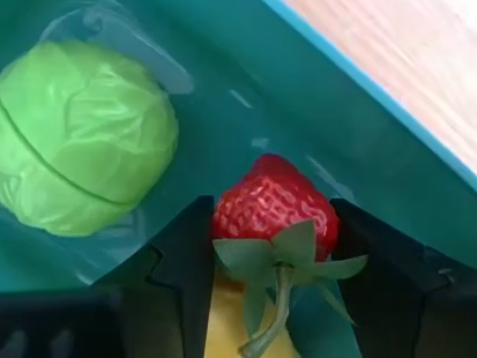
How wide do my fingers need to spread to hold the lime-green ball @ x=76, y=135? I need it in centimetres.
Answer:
It measures about 4.5 centimetres.
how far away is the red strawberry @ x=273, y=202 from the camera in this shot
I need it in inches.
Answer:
Estimated at 3.3 inches.
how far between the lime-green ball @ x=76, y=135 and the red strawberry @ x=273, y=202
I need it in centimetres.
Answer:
About 4.7 centimetres.
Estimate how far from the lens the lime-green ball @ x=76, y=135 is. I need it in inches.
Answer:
Somewhere near 3.3 inches.
